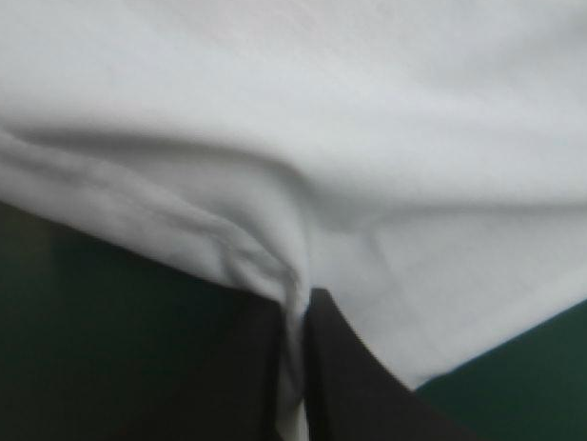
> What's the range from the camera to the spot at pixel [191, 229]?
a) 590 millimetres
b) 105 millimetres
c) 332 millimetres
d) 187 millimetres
b)
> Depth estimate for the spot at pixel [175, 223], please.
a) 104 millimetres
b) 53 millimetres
a)
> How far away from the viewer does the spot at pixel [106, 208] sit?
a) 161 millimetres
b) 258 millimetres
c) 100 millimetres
c)
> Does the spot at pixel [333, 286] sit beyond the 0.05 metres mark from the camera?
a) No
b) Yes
b)
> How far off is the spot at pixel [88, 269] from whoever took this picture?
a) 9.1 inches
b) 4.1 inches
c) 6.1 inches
b)
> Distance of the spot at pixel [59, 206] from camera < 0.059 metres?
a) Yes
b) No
b)
